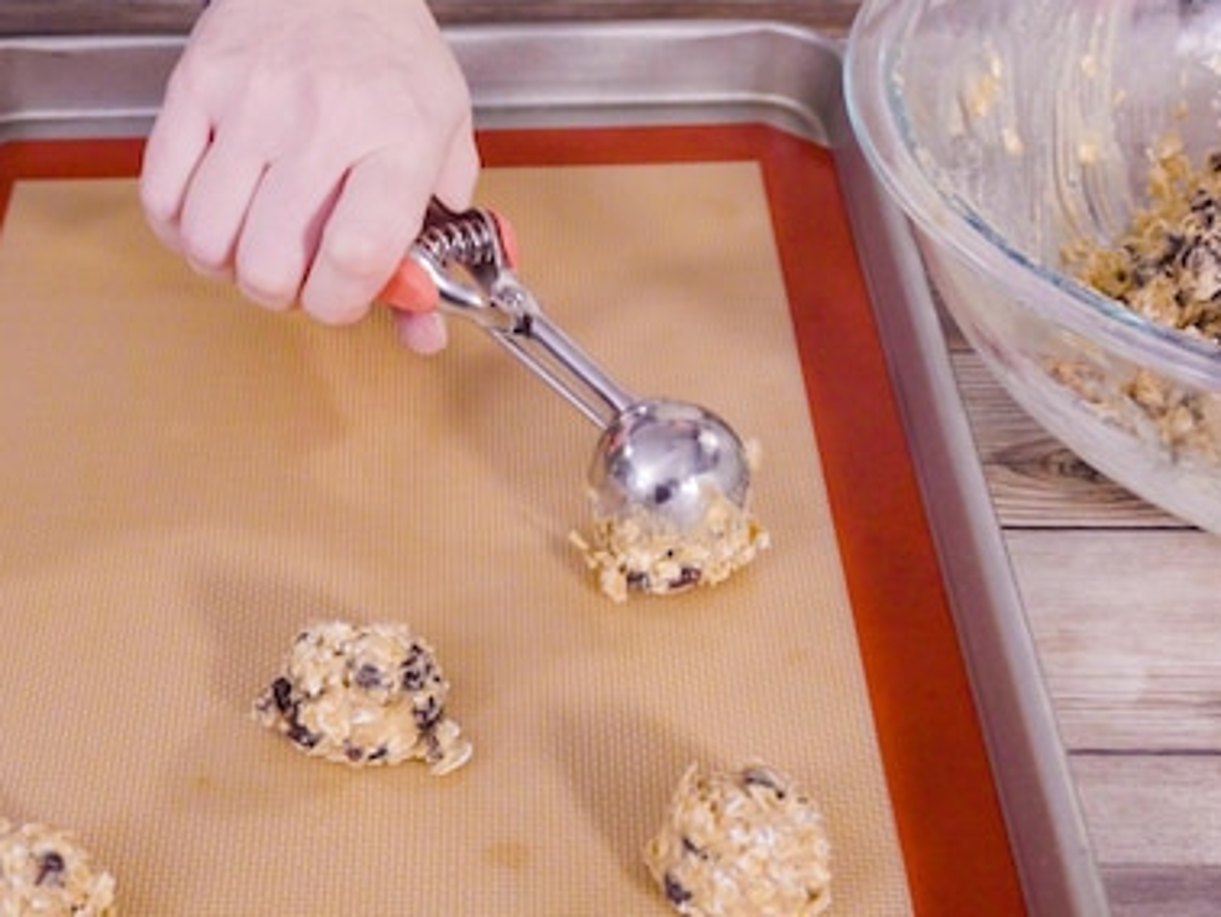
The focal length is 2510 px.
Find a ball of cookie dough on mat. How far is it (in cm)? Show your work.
Pixel: (363, 699)
Opposite edges: (279, 673), (460, 728)
Size in the image = √((460 - 279)² + (728 - 673)²) = 189 px
Real size ≈ 5.1 cm
Distance = focal length · real size / size in the image = 2510 · 5.1 / 189 = 67.7 cm
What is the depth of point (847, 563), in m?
0.736
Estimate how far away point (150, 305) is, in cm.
81.5
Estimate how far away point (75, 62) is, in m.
0.877
